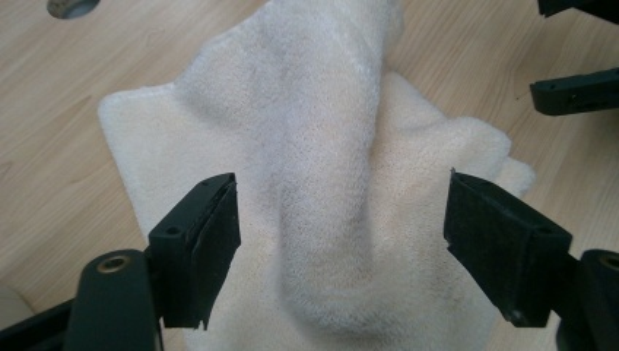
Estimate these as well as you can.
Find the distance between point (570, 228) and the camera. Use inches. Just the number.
8.0

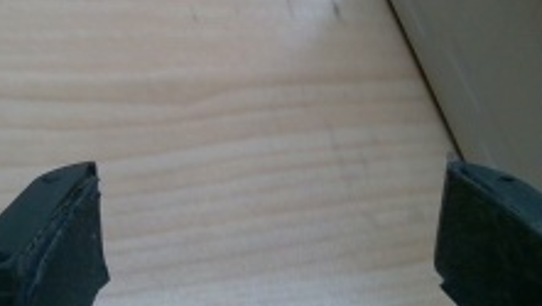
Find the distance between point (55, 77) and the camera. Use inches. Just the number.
7.2

